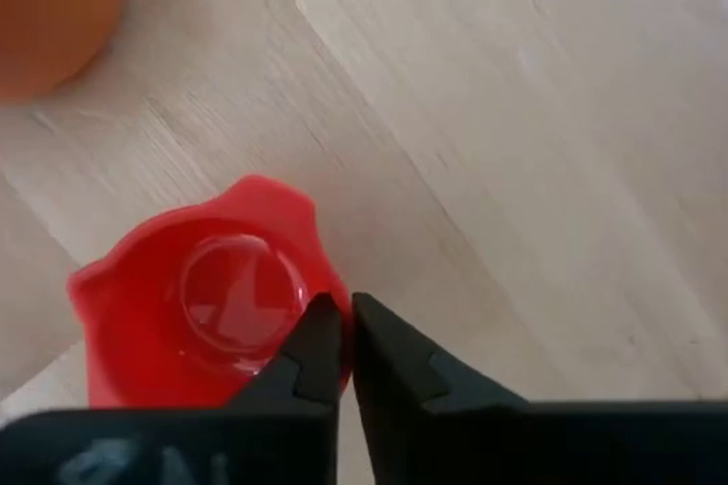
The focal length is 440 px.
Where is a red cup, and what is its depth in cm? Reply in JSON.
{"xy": [192, 301], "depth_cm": 12.1}
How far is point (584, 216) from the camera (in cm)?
12.8
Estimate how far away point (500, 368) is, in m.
0.13
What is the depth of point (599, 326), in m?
0.13
